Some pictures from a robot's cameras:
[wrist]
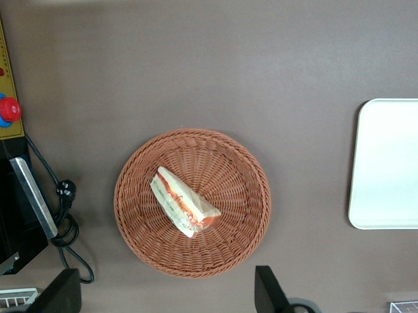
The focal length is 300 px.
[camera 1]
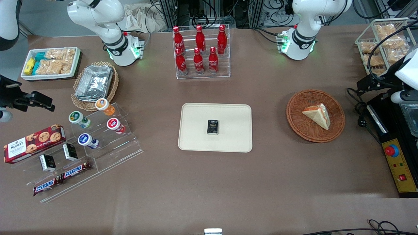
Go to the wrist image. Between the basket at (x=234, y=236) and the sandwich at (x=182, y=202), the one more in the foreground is the sandwich.
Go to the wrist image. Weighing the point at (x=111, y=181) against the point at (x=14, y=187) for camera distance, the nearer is the point at (x=14, y=187).
